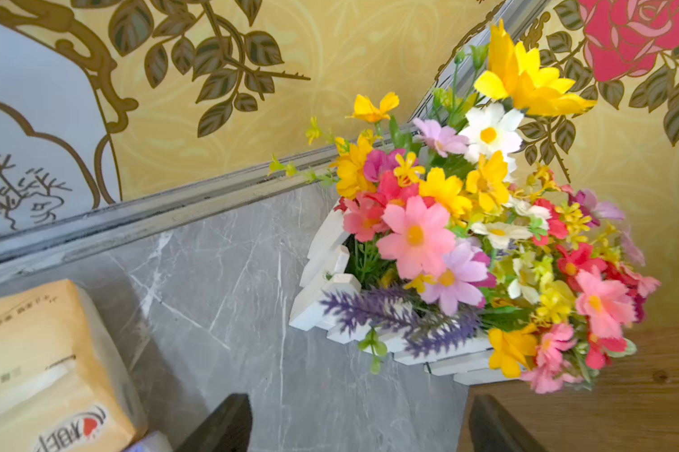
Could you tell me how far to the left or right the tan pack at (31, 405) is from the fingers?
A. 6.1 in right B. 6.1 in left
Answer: B.
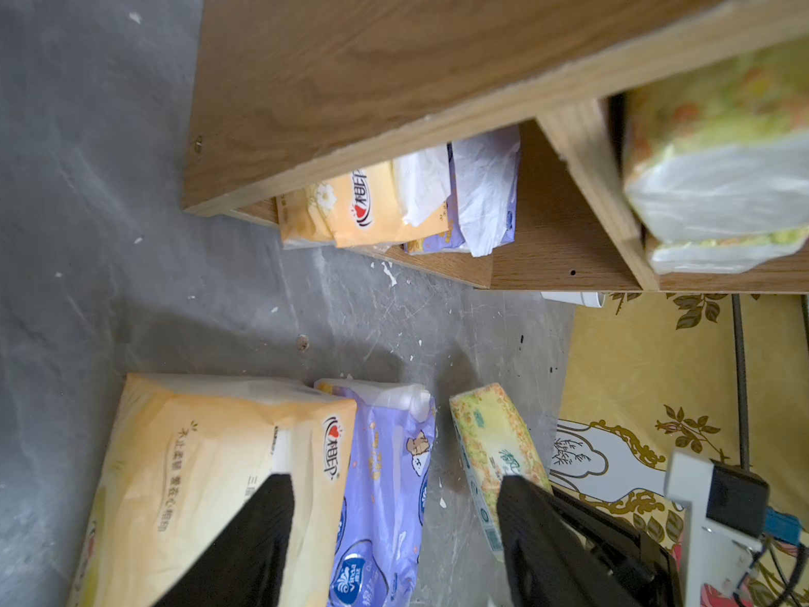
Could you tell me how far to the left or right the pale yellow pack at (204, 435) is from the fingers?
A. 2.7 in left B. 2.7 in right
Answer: A.
